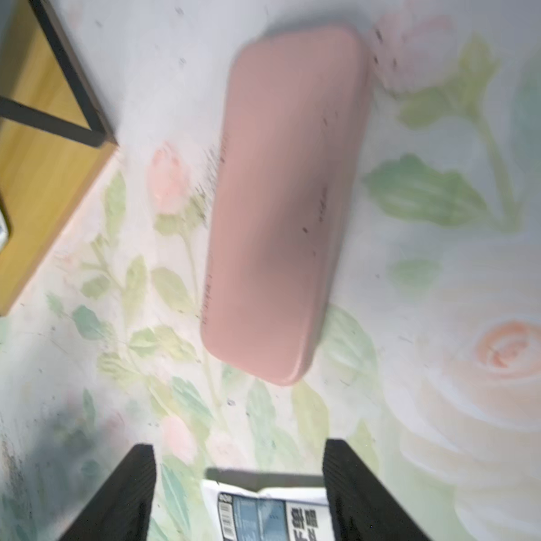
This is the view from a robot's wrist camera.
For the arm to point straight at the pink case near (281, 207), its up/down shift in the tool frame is 0.05 meters up.
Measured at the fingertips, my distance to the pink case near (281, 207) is 0.10 meters.
